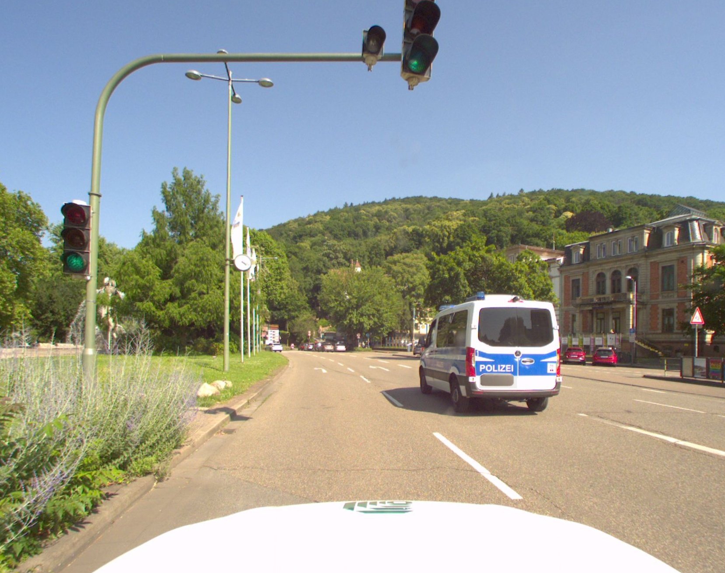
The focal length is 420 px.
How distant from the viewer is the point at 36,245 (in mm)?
45636

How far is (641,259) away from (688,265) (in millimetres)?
4312

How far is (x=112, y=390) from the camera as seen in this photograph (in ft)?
14.0

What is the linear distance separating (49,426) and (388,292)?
72493mm

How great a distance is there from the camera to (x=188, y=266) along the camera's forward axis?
33661 millimetres

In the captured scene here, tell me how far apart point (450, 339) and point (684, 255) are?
4177cm

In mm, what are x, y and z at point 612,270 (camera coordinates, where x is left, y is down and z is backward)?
(-27089, -1560, -46007)

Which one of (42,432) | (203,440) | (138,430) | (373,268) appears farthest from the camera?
(373,268)

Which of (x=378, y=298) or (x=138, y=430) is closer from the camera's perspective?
(x=138, y=430)

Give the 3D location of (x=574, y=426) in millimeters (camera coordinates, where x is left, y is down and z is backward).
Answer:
(-3679, 2402, -7036)

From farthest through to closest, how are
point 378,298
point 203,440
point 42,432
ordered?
1. point 378,298
2. point 203,440
3. point 42,432

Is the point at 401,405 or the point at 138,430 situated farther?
the point at 401,405

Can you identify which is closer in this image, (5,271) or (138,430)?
(138,430)

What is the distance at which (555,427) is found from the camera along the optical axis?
695 cm

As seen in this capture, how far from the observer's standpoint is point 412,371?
20.4m

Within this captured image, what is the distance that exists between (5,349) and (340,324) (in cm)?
6649

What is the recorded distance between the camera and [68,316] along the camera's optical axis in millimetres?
58550

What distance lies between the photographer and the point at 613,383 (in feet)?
54.3

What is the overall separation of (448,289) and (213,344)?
69.1 ft

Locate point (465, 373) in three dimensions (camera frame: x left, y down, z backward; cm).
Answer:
(-207, 172, -828)

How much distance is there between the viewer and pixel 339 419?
7.98 meters

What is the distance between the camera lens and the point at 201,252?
3415 cm

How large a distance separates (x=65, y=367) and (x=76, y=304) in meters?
66.5
